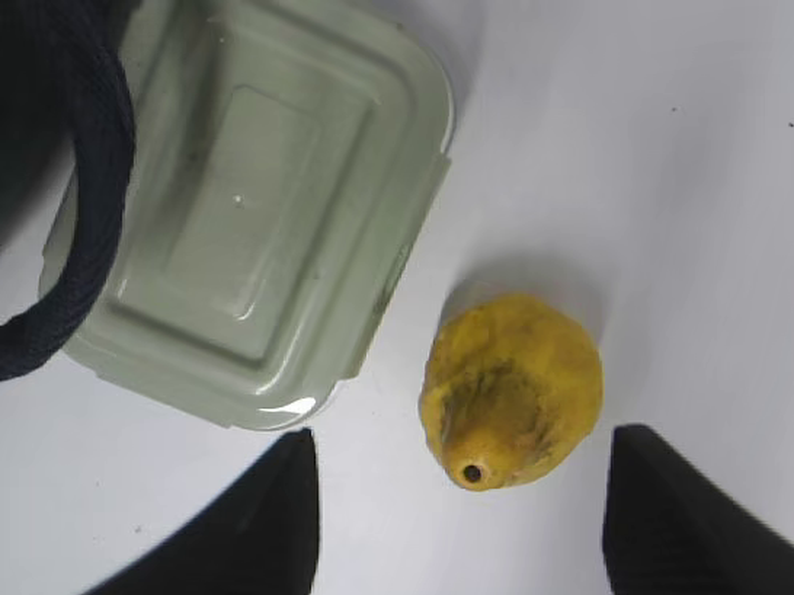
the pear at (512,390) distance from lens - 0.232 meters
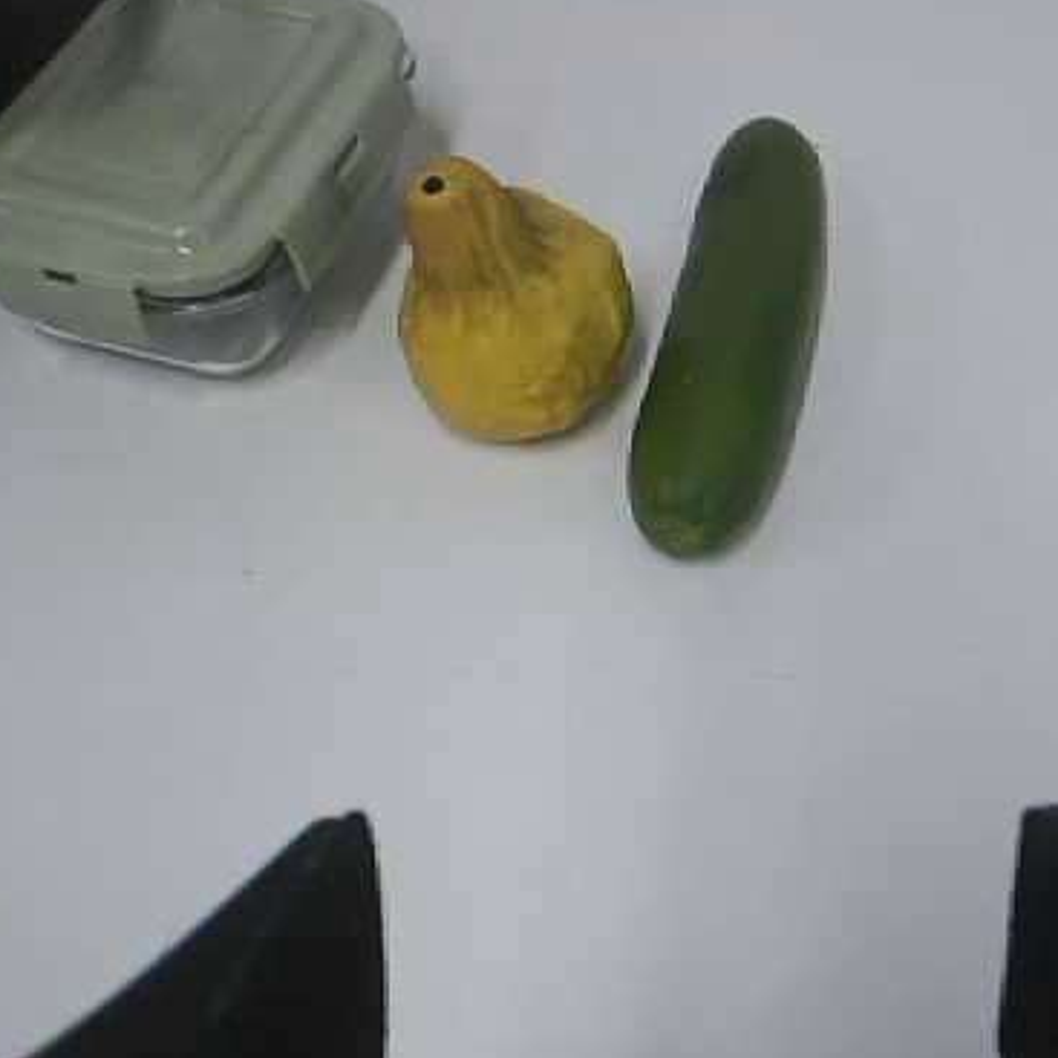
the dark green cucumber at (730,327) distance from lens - 0.402 meters
